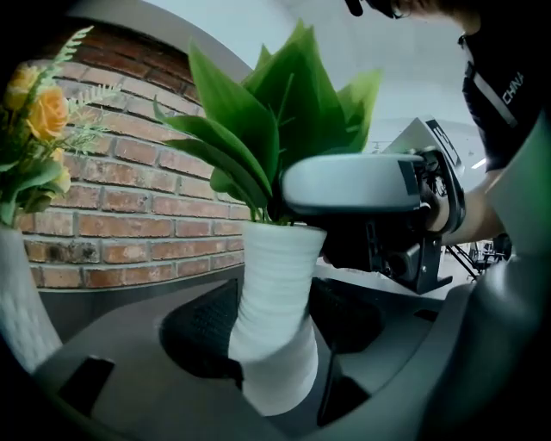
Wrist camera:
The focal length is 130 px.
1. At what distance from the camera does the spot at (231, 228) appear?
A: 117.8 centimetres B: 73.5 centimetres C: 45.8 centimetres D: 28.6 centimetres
C
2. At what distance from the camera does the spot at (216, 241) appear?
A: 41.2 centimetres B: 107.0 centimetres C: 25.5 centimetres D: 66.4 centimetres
A
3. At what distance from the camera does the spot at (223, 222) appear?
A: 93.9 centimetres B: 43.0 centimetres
B
